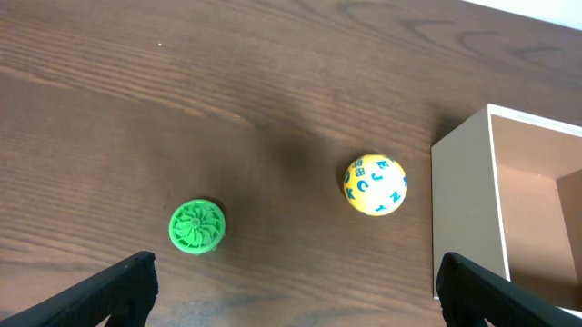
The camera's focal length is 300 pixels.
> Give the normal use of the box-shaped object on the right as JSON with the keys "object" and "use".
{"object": "box", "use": "holding or storing items"}
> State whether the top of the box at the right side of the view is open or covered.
The top of the box is open.
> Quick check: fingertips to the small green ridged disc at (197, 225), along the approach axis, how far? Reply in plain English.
Something like 0.154 m.
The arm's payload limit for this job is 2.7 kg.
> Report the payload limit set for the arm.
The arm's payload limit is 2.7 kg.
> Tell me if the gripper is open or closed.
It is open.
